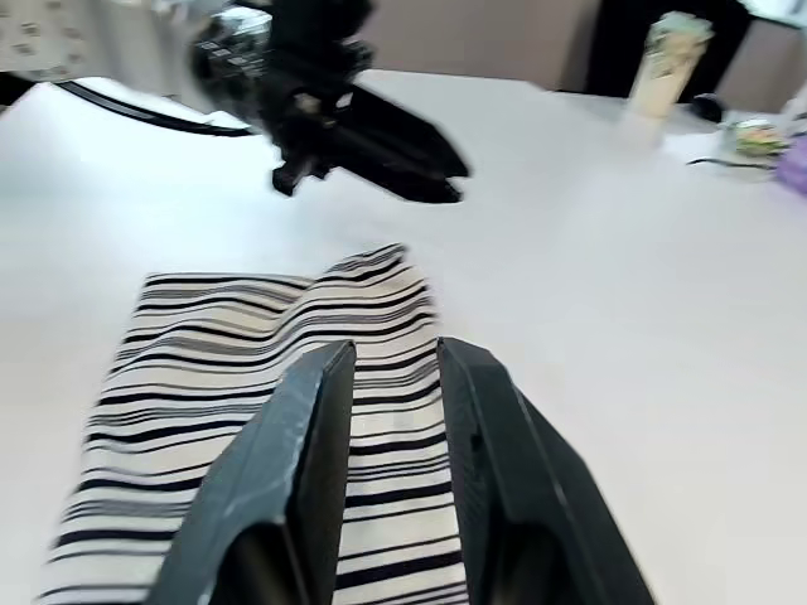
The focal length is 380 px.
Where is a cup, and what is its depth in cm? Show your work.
Position in the image: (665, 57)
Endpoints: (644, 52), (690, 76)
Span in the image = sqrt((690 - 644)^2 + (76 - 52)^2) = 52 px
Real span ≈ 9.1 cm
Depth = focal length * real span / span in the image = 380 * 9.1 / 52 = 66.5 cm
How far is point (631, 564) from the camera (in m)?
0.048
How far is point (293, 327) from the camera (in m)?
0.218
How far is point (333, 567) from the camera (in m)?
0.070
